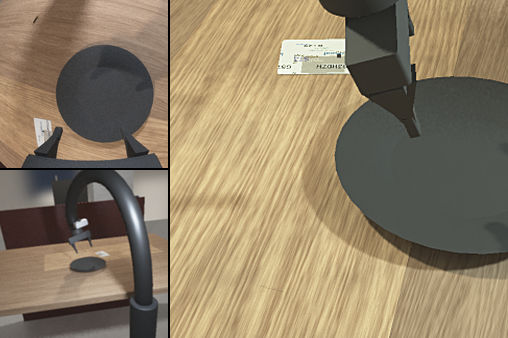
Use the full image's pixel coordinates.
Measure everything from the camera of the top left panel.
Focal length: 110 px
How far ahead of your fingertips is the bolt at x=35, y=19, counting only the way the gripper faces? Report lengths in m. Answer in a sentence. The along-axis distance from the fingertips to the bolt at x=35, y=19 works out to 0.178 m.
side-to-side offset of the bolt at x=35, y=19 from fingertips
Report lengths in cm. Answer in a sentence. The side offset from the fingertips to the bolt at x=35, y=19 works out to 15.4 cm left.
